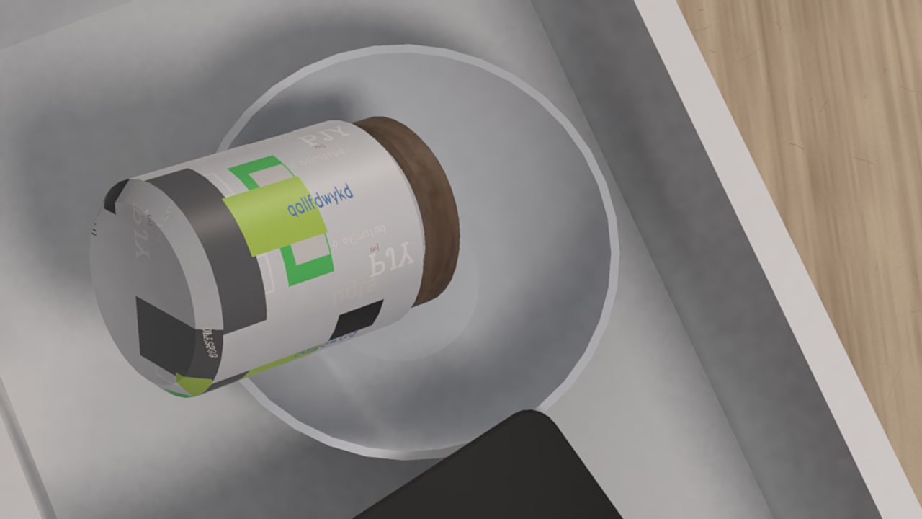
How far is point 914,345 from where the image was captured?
0.81 m

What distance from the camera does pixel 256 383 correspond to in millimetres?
735

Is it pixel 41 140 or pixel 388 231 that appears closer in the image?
pixel 388 231

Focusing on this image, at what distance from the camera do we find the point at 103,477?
772 millimetres

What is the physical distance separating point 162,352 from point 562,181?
0.17 meters

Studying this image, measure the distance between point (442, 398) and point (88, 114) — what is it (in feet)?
0.55

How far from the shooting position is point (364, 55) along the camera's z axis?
76.3cm

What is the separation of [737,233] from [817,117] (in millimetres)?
148

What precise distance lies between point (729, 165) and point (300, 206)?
0.14m

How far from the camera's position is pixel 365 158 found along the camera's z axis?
70.4 centimetres

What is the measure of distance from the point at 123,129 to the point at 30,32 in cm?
4.9

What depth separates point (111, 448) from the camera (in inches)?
30.50

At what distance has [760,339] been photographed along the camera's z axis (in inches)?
28.36

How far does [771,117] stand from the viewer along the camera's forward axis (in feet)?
2.72

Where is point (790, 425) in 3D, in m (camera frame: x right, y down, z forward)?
(0.109, 0.055, 0.726)

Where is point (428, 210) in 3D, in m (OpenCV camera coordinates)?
(-0.010, -0.016, 0.713)

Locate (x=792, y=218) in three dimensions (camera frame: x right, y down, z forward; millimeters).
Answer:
(124, -16, 821)

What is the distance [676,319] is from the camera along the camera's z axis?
804 millimetres

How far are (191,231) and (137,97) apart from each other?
0.527 feet

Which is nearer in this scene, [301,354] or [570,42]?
[301,354]
